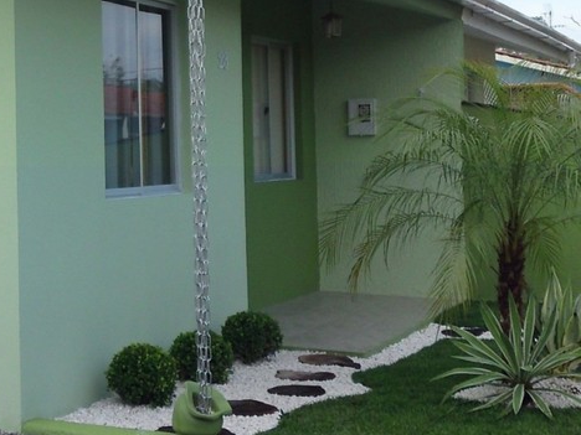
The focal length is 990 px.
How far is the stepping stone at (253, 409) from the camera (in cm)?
658.6
